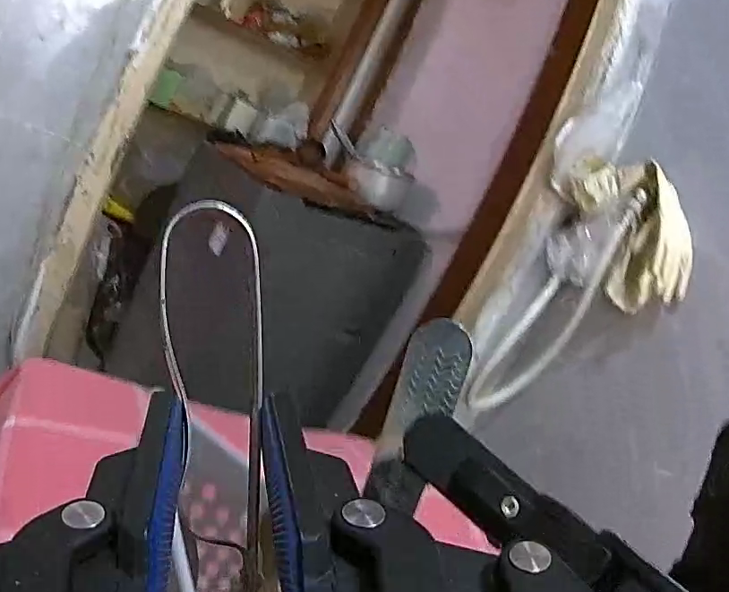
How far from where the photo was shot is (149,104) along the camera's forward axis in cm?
173.8

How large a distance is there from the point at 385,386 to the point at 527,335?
314 mm

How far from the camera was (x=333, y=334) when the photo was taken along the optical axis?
4.456ft

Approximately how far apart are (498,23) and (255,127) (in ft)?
3.08

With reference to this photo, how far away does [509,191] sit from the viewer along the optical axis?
102.8cm

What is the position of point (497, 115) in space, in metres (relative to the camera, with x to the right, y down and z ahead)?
(0.363, -0.453, 1.352)

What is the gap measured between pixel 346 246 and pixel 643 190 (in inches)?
26.74

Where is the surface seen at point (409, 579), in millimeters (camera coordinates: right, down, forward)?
(9, 41, 73)

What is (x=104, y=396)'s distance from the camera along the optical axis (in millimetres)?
384

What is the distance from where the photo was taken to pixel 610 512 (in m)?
0.80

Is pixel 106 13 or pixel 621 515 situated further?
pixel 621 515

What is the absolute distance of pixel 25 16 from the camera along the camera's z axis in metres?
0.49

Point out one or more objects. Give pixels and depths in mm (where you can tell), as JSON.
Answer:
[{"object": "doorway", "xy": [409, 93], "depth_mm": 1721}, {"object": "wire-handled metal peeler", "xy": [212, 290]}]

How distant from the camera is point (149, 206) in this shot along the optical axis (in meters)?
1.60

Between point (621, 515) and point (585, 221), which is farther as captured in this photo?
point (585, 221)

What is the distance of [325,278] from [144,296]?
1.859 feet

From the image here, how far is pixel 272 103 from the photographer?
2.00m

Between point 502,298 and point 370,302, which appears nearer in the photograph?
point 502,298
